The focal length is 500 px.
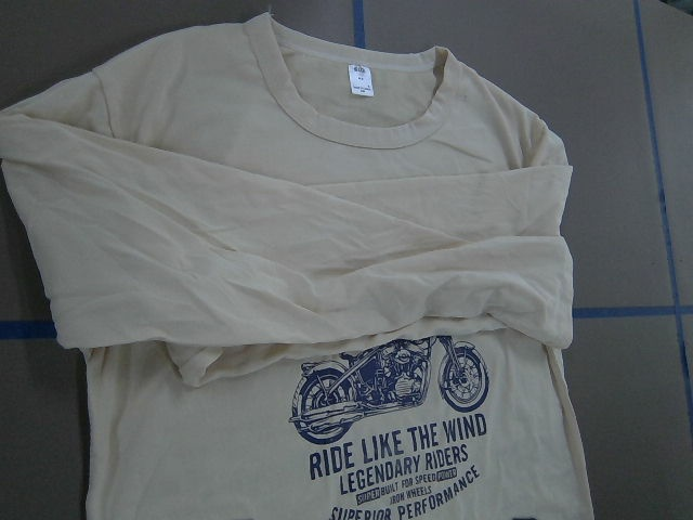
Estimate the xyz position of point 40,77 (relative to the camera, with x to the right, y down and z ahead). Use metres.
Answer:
(-0.183, -0.111, 0.299)

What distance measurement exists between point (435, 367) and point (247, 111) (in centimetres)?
23.9

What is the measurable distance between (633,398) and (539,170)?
0.250 m

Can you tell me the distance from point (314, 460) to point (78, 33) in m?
0.313

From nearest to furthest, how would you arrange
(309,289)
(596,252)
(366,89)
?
(309,289)
(366,89)
(596,252)

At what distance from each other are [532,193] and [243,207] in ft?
0.889

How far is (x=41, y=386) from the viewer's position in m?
0.274

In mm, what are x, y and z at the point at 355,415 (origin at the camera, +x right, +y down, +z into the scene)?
(6, 108, 358)

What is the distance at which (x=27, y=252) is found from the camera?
282mm

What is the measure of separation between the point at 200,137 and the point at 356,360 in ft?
0.621

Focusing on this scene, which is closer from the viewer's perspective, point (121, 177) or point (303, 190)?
point (121, 177)

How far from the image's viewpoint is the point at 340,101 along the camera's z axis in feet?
1.293

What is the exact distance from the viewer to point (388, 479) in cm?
36.1

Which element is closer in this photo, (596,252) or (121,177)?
(121,177)

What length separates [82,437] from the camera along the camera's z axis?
0.915 feet

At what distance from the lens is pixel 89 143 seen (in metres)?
0.302

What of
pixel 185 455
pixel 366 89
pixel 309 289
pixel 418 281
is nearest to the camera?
pixel 185 455

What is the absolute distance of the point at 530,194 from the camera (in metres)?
0.462

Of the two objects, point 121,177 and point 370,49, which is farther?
point 370,49

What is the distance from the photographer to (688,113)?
645 mm

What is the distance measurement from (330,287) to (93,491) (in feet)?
0.603

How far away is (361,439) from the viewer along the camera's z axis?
0.357 metres

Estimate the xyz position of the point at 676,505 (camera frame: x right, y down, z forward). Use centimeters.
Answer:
(33.7, 24.8, 51.2)
